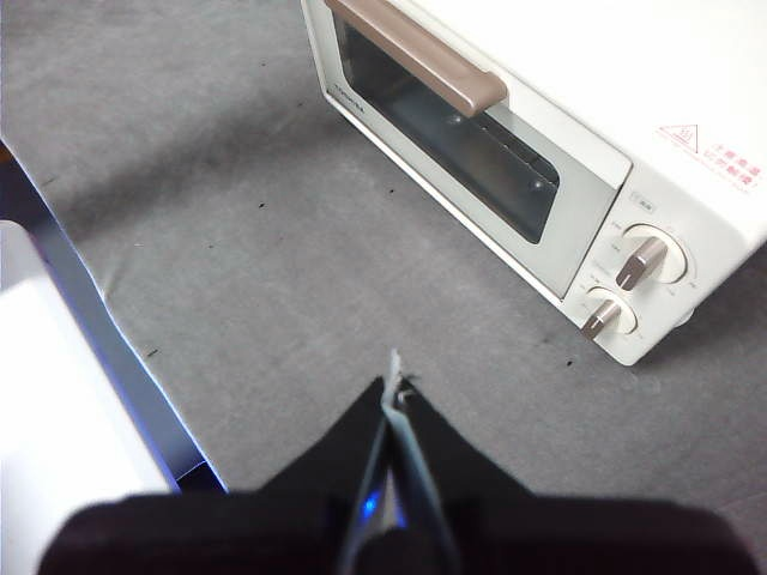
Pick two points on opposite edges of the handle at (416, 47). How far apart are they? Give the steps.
True span: about 2.3 cm
Edge pixels: (402, 65), (428, 32)
Span in pixels = sqrt((428 - 402)^2 + (65 - 32)^2) = 42 px
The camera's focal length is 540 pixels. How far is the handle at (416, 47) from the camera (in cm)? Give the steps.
Distance = focal length * true span / span in pixels = 540 * 2.3 / 42 = 29.6 cm
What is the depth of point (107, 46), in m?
0.590
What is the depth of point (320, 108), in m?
0.537
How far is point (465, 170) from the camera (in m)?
0.413
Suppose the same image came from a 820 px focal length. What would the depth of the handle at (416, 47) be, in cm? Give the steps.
Distance = focal length * true span / span in pixels = 820 * 2.3 / 42 = 44.9 cm
